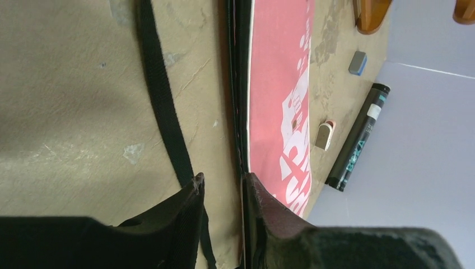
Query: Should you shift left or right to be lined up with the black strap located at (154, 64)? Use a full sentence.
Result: The lateral correction needed for the black strap located at (154, 64) is to the left.
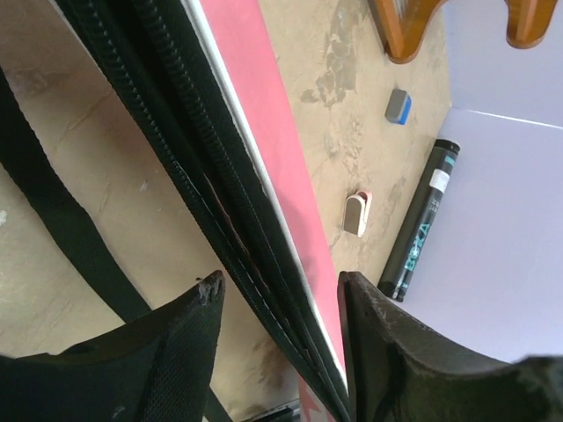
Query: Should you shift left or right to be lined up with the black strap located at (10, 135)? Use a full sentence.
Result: The lateral correction needed for the black strap located at (10, 135) is to the left.
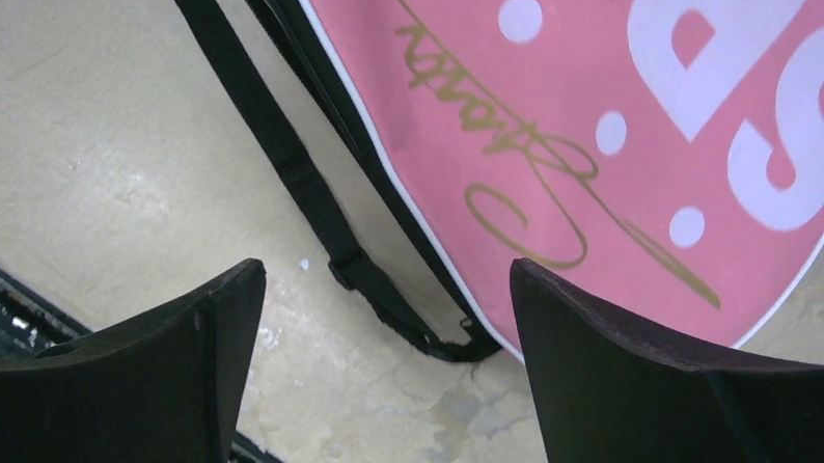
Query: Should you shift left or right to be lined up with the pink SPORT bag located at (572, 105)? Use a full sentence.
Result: The lateral correction needed for the pink SPORT bag located at (572, 105) is to the right.
